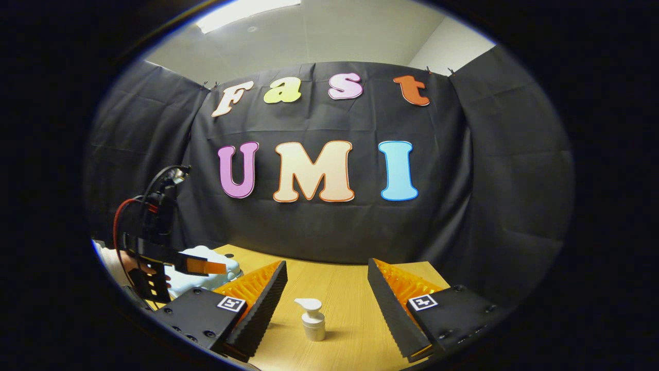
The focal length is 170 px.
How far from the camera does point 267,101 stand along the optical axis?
829mm

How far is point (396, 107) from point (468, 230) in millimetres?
880

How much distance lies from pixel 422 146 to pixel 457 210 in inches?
17.26

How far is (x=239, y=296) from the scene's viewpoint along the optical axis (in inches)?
2.86

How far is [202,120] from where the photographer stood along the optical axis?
0.853m

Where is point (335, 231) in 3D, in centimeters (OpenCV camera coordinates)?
(2.6, 20.9, 72.4)

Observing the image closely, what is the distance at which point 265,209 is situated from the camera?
0.753 meters

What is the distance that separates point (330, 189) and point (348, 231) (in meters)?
0.229

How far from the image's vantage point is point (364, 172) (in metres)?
0.722

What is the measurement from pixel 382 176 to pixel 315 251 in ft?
1.655

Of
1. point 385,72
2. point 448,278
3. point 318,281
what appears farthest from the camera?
point 385,72

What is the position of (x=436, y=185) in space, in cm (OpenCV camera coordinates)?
(51.5, -2.5, 68.5)

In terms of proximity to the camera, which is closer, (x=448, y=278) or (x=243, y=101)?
(x=448, y=278)

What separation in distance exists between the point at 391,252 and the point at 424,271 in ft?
0.671

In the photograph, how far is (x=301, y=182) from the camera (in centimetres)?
74.0

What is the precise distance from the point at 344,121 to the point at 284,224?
2.129ft

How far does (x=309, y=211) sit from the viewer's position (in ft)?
2.406

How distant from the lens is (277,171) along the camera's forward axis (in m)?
0.759

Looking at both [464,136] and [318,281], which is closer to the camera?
[318,281]

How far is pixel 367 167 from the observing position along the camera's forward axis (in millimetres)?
724

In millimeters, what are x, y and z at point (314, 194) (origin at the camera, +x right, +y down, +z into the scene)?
(-69, 22, 733)

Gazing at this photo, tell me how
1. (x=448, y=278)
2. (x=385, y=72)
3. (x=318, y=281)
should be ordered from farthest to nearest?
(x=385, y=72), (x=448, y=278), (x=318, y=281)

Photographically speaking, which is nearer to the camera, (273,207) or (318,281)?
(318,281)
